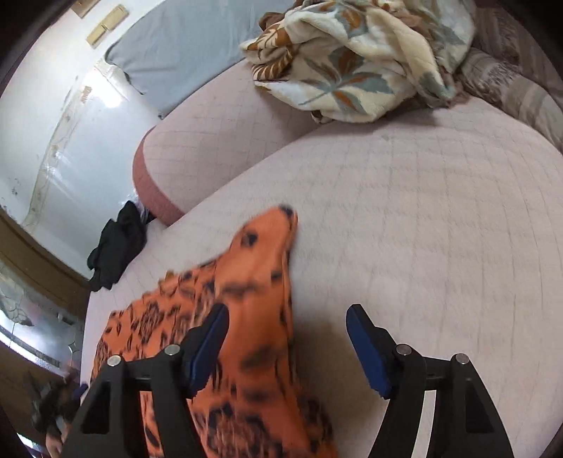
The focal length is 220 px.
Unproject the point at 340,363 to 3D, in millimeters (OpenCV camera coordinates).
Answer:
(42, 87, 140)

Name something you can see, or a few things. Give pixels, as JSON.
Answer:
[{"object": "grey cushion", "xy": [183, 49]}, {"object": "orange garment", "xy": [253, 282]}, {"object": "floral blanket", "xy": [359, 60]}]

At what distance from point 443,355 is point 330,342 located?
0.291 feet

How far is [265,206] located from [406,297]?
0.710 feet

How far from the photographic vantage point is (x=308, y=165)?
30.0 centimetres

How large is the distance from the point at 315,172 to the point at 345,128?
11.8cm

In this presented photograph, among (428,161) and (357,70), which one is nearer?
(428,161)

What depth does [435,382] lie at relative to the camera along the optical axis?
0.054 m

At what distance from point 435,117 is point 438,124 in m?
0.024

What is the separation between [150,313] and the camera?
268 mm

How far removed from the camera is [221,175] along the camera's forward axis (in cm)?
43.2

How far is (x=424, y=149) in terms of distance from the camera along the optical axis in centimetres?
20.4

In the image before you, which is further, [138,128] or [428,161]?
[138,128]

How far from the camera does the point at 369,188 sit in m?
0.218

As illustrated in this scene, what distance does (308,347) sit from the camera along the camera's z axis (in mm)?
159

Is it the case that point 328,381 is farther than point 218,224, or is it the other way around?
point 218,224

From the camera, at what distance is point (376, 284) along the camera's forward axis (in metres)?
0.161

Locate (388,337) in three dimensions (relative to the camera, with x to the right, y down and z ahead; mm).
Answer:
(44, 38, 77)
